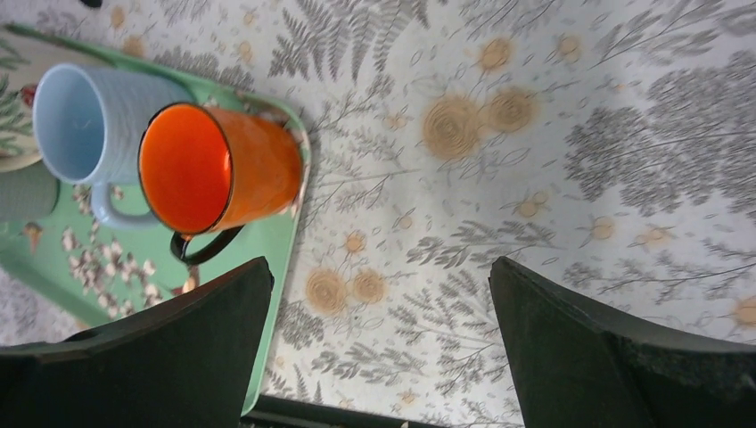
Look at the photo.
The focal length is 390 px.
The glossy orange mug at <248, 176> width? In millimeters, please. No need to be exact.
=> 109
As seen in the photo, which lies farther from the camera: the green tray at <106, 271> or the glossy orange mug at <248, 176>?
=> green tray
